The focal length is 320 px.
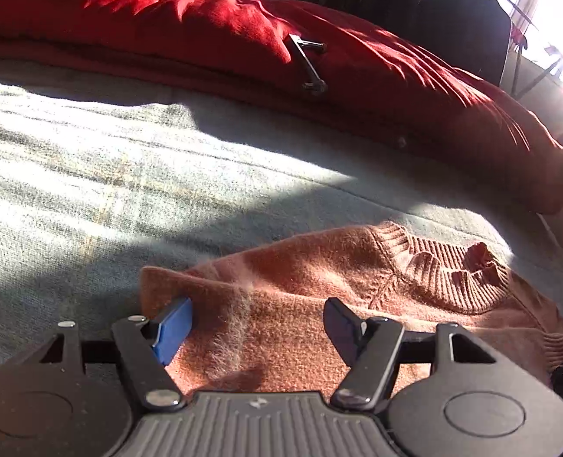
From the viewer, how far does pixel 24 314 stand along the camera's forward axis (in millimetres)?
126

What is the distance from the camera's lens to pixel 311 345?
16.4cm

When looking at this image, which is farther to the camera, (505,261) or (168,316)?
(505,261)

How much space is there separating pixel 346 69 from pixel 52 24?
431mm

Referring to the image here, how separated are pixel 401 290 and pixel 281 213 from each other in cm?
11.2

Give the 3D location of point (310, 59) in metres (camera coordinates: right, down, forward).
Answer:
(0.046, -0.244, 0.422)

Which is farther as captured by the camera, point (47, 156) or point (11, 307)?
point (47, 156)

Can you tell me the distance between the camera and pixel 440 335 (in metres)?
0.082

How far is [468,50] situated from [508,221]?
4.302 feet

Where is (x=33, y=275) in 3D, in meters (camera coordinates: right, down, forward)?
(-0.140, 0.027, 0.143)

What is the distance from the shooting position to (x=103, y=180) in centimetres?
21.5

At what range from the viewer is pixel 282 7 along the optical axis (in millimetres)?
563

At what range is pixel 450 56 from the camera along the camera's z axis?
1.355 metres

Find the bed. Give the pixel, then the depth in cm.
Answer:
(88, 177), 21.2 cm

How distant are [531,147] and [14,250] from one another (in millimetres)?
822

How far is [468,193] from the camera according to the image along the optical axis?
0.455 m

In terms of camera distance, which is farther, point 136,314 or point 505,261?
point 505,261

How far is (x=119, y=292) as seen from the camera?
161mm
